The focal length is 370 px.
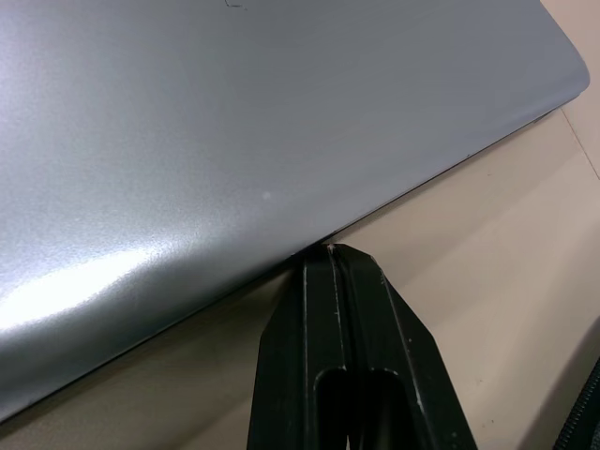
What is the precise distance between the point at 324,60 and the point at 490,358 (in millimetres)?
98

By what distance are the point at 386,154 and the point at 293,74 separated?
0.100 ft

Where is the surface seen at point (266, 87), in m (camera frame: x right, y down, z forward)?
(-0.007, -0.032, 0.086)

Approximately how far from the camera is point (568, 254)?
0.135 m

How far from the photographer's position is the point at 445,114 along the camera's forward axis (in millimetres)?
106

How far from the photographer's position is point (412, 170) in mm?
98

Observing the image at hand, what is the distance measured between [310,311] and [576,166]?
0.492ft

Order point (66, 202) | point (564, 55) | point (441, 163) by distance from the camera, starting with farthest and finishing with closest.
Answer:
1. point (564, 55)
2. point (441, 163)
3. point (66, 202)

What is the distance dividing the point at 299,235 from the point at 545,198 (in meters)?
0.112

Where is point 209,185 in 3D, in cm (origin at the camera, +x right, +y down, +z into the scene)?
(-1.8, -0.8, 7.6)

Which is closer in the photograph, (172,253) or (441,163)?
(172,253)

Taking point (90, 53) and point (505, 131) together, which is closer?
point (90, 53)

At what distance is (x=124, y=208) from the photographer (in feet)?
0.229

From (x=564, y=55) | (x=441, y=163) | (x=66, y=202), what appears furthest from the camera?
(x=564, y=55)

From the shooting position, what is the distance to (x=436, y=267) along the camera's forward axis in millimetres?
109

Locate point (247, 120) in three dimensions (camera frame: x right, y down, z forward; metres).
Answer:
(-0.011, -0.023, 0.082)

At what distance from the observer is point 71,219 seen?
6.7cm

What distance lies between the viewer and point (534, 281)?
125mm

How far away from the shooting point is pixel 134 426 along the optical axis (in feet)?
0.251

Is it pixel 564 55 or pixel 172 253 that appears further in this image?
pixel 564 55

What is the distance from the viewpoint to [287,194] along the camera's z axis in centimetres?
8.0

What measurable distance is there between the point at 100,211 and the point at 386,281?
0.056 meters

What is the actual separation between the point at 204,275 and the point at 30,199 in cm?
3.4
